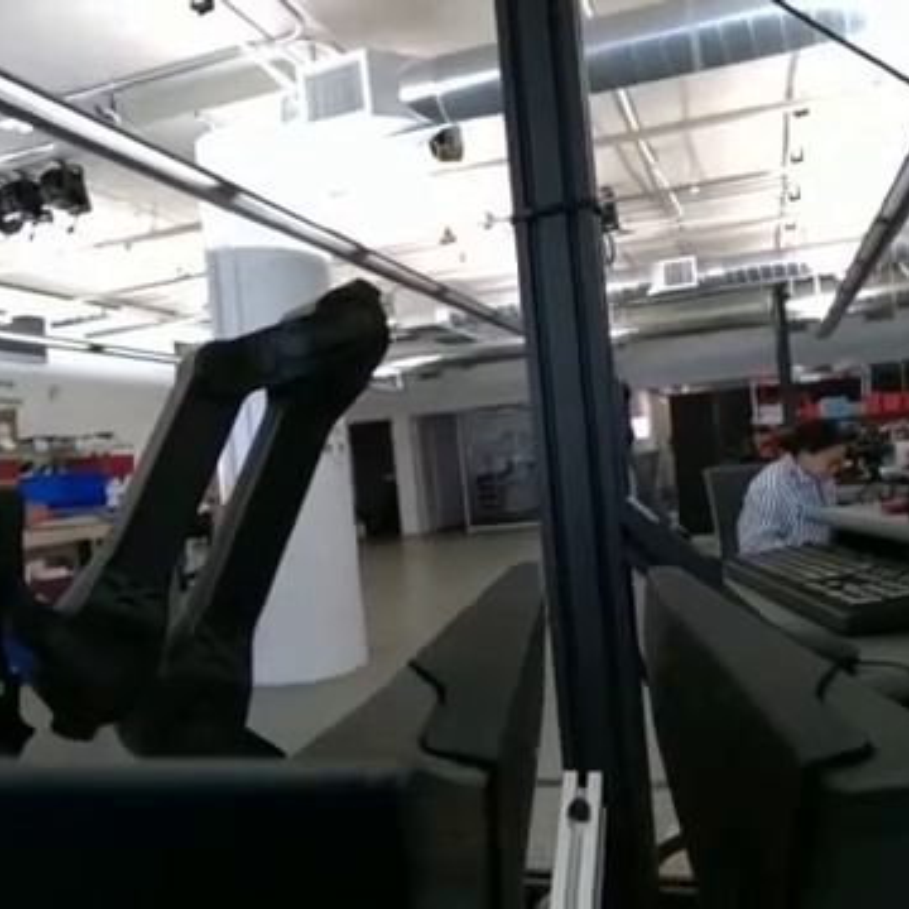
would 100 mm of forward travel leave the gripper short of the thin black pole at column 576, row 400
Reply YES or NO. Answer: YES
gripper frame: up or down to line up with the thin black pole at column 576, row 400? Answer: down
